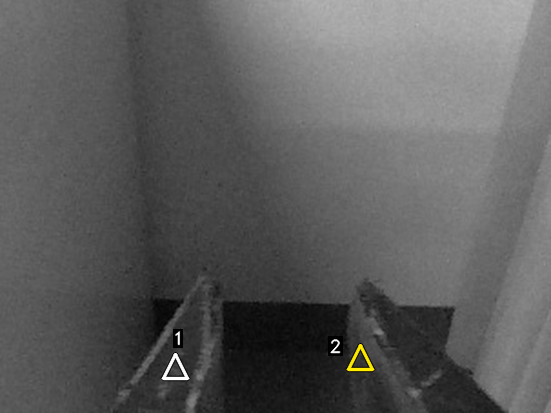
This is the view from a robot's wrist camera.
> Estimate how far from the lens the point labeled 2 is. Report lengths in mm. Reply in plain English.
95 millimeters.
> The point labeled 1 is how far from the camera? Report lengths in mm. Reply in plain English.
Roughly 80 millimeters from the viewpoint.
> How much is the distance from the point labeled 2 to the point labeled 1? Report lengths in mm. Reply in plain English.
Estimated: 26 millimeters.
